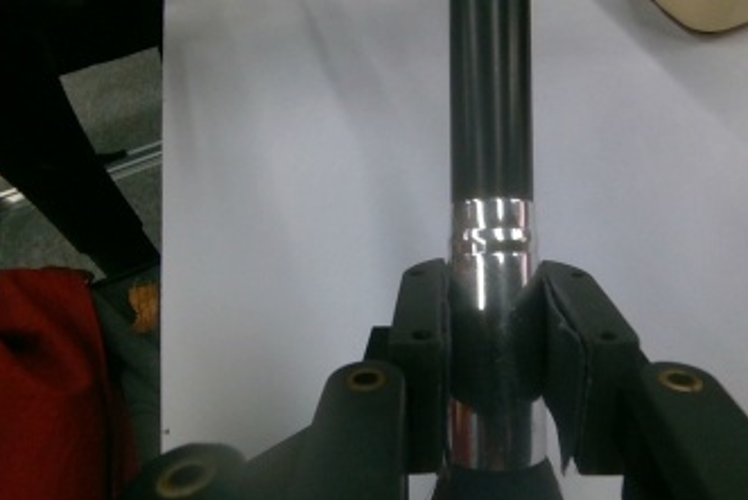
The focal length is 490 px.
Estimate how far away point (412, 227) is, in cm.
22.8
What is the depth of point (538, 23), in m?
0.293
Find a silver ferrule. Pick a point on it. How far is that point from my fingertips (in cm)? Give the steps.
Where the fingertips would meet: pixel (487, 299), depth: about 11.2 cm
Silver ferrule: pixel (498, 412), depth: about 8.7 cm
Ahead = object depth - fingertip depth = 8.7 - 11.2 = -2.5 cm
Right of the fingertips: about 0.0 cm
Down from the fingertips: about 1.9 cm
Straight-line distance = sqrt(ahead^2 + right^2 + down^2) = sqrt((-2.5)^2 + 0.0^2 + 1.9^2) = 3.1 cm
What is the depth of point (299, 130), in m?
0.271
